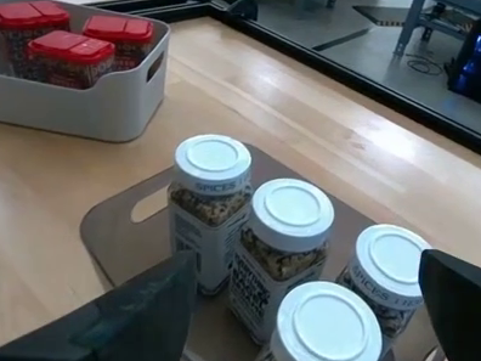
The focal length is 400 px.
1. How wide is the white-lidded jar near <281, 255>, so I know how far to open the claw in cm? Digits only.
5.1
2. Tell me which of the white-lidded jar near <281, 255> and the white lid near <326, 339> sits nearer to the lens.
white lid
